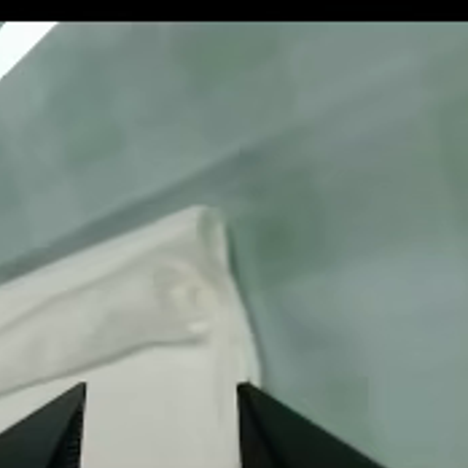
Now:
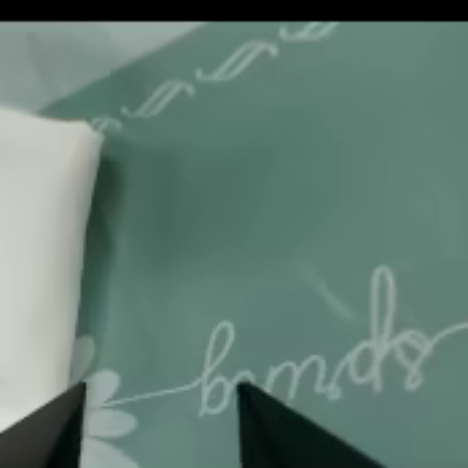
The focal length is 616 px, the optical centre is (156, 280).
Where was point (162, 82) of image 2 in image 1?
out of view
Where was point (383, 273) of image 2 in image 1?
out of view
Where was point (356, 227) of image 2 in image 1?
out of view
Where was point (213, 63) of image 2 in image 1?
out of view
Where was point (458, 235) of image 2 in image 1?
out of view
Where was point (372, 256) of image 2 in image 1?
out of view
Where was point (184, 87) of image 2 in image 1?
out of view
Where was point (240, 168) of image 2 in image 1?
out of view
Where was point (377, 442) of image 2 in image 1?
out of view
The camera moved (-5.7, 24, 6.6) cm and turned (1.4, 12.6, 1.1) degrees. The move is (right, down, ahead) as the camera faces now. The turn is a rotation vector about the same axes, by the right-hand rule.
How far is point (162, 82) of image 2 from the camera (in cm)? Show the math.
In image 1: out of view, so can't triangulate
Depth ≈ 24.7 cm
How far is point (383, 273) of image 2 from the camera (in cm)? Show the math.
In image 1: out of view, so can't triangulate
Depth ≈ 21.9 cm
